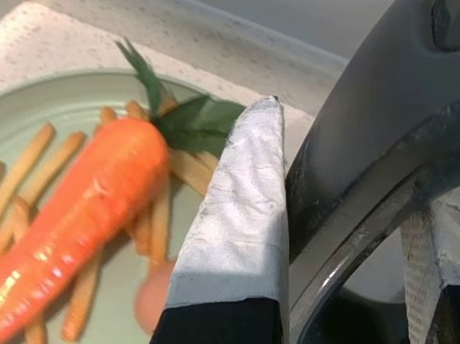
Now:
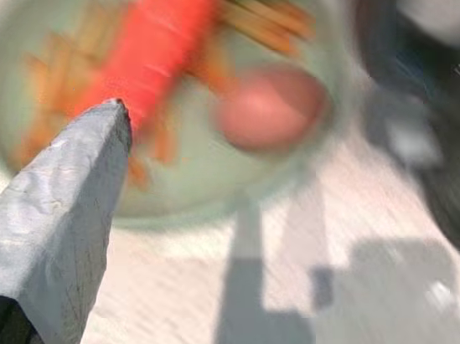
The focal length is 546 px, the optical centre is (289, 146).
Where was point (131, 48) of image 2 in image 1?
[60, 211]
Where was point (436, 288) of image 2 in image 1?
out of view
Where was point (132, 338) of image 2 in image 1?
out of view
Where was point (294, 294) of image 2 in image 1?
out of view
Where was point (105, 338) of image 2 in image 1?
out of view
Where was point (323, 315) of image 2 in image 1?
out of view
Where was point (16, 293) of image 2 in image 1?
on the gripper
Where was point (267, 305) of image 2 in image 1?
out of view
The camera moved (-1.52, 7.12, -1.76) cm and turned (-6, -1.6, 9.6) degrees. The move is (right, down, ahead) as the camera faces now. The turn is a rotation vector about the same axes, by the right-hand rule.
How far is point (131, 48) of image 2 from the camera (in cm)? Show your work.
Match in image 1: (60, 211)
Lens distortion: small
Corrected for the turn = (60, 211) rotated by (6, 1.6, -9.6) degrees = (89, 189)
Disparity in y = 189 - 48 = 141 px
Pixels from centre = 189 - 146 = 43 px
Depth = (focal length · move down - pixels from centre · move ahead) / disparity = (546 · 7.12 - 43 · (-1.76)) / 141 = (3887.52 - (-75.68)) / 141 = 3963.2 / 141 = 28.1 cm
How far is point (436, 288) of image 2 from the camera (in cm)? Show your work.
Match in image 1: out of view, so can't triangulate
Estimated depth ≈ 26.0 cm
